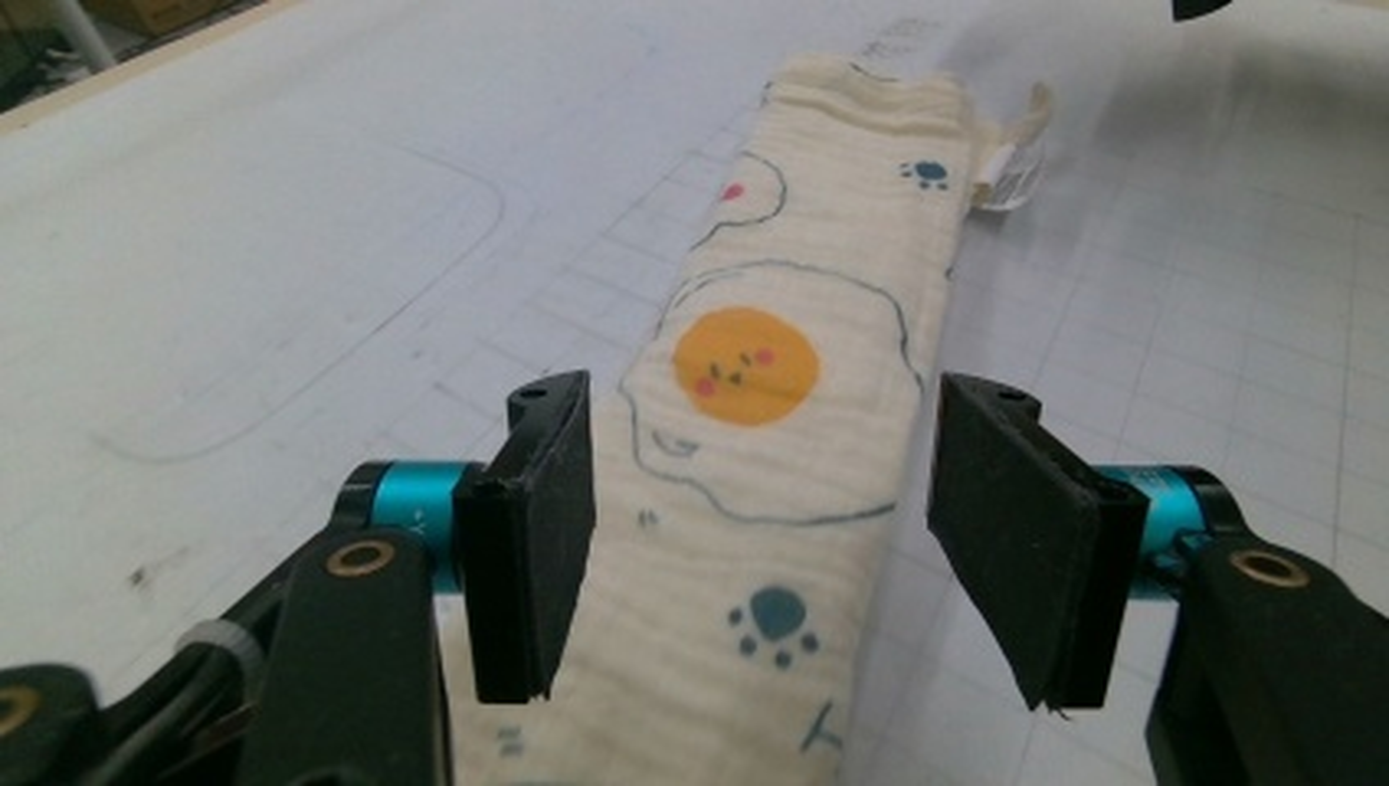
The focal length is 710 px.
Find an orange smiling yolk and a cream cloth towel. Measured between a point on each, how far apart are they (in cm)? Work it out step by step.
Orange smiling yolk: at (745, 355), depth ≈ 17.1 cm
Cream cloth towel: at (755, 427), depth ≈ 15.9 cm
Offset across the image ≈ 1.7 cm
Depth offset = 17.1 − 15.9 = 1.2 cm
Straight-line distance = √(offset across the image² + depth offset²) = √(1.7² + 1.2²) = 2.1 cm
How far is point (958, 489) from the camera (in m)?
0.093
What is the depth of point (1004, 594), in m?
0.081
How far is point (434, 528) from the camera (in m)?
0.076
